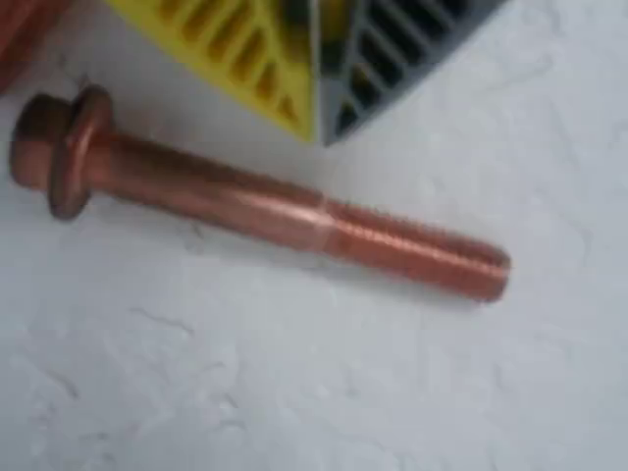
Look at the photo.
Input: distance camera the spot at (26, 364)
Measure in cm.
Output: Looks like 13.5 centimetres.
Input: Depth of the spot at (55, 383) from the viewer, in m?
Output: That's 0.136 metres.
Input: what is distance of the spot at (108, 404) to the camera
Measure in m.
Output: 0.137 metres from the camera.
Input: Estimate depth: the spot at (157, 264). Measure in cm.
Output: It's roughly 13.6 centimetres from the lens.
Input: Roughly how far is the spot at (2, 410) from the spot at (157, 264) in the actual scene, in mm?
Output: Looks like 68 millimetres.
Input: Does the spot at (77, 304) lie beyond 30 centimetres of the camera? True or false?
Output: False
